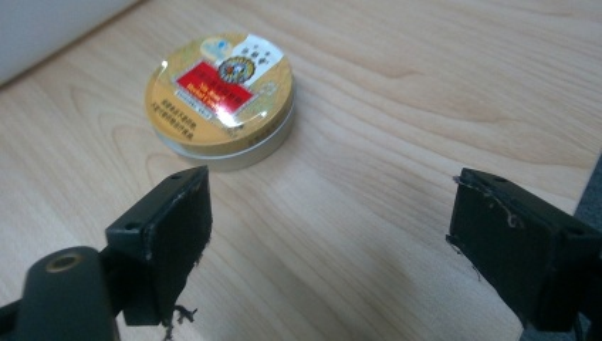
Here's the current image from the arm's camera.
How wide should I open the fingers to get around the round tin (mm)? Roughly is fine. roughly 68 millimetres
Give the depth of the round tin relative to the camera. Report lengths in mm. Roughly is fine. roughly 139 millimetres
